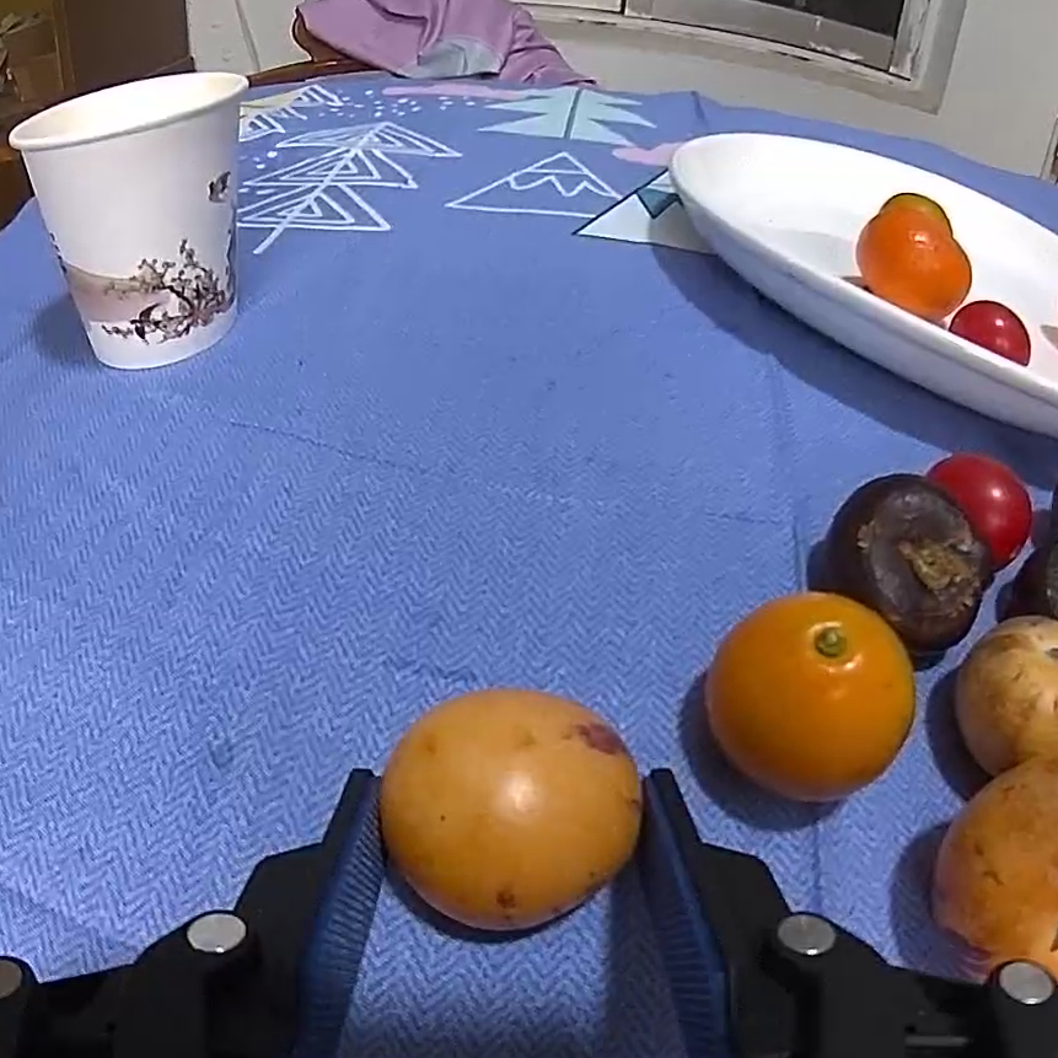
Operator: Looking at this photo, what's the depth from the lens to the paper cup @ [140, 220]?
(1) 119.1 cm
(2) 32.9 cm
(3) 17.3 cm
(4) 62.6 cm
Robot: (3) 17.3 cm
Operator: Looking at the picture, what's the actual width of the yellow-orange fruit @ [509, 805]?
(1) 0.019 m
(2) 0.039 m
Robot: (2) 0.039 m
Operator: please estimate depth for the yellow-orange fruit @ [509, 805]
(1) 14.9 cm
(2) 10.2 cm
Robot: (2) 10.2 cm
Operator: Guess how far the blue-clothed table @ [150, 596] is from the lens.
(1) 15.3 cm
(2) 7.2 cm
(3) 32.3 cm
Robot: (1) 15.3 cm
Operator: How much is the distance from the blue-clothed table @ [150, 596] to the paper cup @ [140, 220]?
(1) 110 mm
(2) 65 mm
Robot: (1) 110 mm
